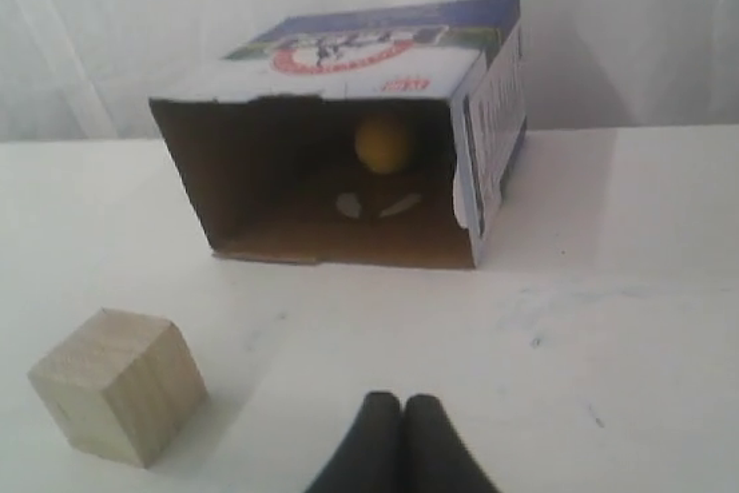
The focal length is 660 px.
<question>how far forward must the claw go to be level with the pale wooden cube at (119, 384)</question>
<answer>221 millimeters</answer>
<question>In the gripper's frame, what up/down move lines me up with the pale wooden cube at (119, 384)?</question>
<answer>down by 119 millimeters</answer>
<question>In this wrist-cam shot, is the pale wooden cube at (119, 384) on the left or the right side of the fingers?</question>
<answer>left</answer>
